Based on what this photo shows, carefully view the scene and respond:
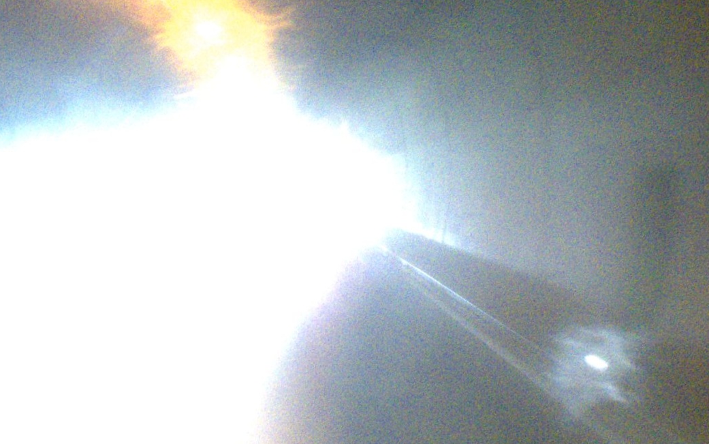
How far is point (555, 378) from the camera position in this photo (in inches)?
359

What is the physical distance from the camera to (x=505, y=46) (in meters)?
18.6

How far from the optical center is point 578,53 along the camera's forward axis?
14.4m

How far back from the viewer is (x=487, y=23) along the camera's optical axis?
19464mm

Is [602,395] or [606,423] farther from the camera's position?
[602,395]

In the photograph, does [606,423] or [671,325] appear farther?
[671,325]

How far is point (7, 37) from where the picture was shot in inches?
891

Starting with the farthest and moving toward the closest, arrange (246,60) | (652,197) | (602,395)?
(246,60) > (652,197) > (602,395)

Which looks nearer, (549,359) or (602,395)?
(602,395)

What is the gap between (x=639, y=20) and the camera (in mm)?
11855

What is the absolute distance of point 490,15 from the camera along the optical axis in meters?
18.9

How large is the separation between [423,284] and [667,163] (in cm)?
671

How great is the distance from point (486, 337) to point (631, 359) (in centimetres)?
187

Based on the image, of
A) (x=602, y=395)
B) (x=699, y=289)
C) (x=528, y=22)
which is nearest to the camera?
(x=602, y=395)

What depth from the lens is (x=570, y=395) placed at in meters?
8.38

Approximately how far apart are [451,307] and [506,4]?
17.9 ft

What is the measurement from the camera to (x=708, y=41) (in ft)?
32.6

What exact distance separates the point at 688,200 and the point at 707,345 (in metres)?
1.59

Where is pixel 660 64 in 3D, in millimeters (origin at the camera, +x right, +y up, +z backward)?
(3131, 1540, -11337)

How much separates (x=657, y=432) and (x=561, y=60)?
9457mm

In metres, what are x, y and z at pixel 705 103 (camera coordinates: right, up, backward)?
(3.24, 1.04, -10.21)

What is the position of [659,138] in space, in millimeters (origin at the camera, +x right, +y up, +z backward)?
(3216, 846, -11699)

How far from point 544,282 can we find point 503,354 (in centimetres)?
535
